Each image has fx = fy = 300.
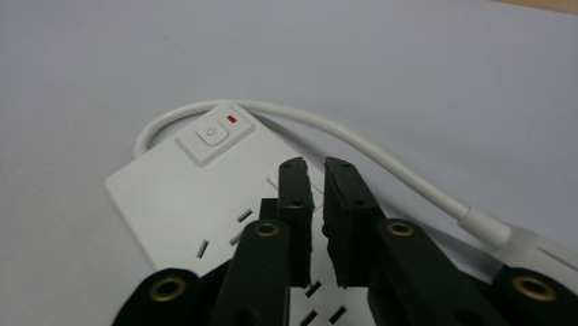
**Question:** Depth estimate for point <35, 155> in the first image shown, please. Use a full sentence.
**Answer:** The camera's distance to point <35, 155> in the first image shown comes out to 8.0 inches.

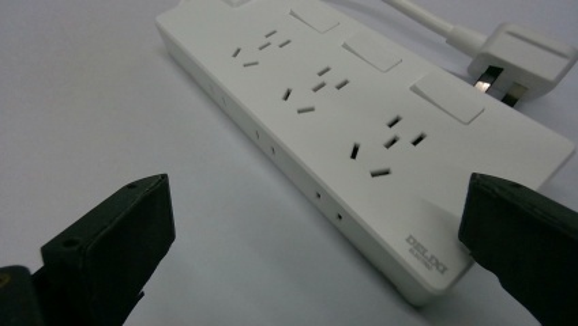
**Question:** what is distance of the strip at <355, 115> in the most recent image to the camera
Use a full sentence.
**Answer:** The estimated depth of the strip at <355, 115> in the most recent image from the camera is 5.2 inches.

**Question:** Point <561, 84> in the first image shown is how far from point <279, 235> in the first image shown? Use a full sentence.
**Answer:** The direct distance between point <279, 235> in the first image shown and point <561, 84> in the first image shown works out to 9.7 inches.

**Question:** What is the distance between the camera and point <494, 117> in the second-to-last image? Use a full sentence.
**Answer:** Point <494, 117> in the second-to-last image lies at roughly 7.6 inches from the camera.

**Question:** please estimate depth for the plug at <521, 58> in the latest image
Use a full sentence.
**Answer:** The depth of the plug at <521, 58> in the latest image is 5.2 inches.

